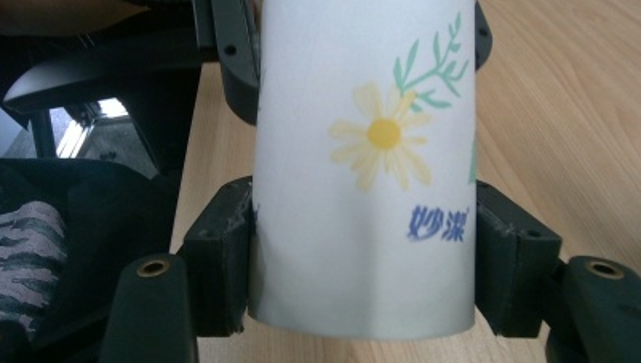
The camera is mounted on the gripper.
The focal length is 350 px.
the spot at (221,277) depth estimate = 6.6 cm
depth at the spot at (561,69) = 30.1 cm
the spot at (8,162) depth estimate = 30.2 cm
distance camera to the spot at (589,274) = 6.2 cm
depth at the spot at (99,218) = 26.4 cm
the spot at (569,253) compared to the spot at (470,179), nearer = the spot at (470,179)
